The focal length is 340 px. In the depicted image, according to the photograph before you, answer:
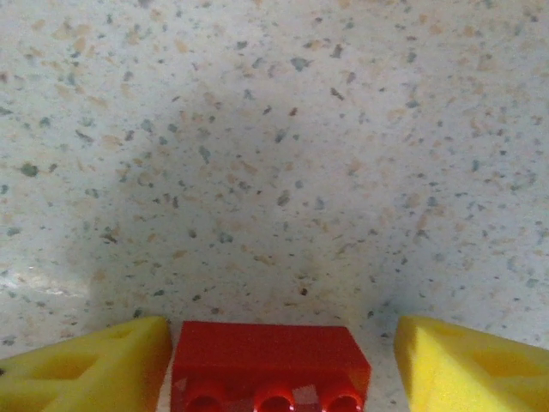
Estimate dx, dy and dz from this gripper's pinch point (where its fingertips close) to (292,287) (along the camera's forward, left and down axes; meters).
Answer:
(0.002, -0.003, -0.013)

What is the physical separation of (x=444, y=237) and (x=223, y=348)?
69 mm

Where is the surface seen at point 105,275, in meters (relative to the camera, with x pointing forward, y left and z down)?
(0.088, 0.045, 0.018)

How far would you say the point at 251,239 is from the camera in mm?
91

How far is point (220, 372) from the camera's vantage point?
0.074 meters

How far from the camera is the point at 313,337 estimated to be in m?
0.091

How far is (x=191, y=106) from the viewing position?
0.269 ft

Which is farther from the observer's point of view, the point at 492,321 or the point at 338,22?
the point at 492,321

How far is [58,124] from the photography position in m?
0.079

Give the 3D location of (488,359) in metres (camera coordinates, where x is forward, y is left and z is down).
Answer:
(0.070, -0.045, 0.032)

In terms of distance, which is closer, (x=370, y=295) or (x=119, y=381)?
(x=119, y=381)

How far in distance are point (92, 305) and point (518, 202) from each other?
0.410 feet

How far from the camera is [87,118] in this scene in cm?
8.0

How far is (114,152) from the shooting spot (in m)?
0.082

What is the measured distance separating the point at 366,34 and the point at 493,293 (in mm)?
86

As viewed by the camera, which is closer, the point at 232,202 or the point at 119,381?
the point at 119,381

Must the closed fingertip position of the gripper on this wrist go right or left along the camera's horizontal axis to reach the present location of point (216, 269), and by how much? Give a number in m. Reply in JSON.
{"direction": "left", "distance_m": 0.017}

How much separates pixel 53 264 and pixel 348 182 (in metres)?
0.080

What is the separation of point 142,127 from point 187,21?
0.027 metres

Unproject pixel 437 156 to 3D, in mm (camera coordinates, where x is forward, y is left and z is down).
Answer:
(93, -45, -15)

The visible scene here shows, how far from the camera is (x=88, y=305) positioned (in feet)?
0.292

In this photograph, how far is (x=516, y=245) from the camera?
0.334 feet

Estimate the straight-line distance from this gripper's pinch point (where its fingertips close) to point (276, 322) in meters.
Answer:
0.005
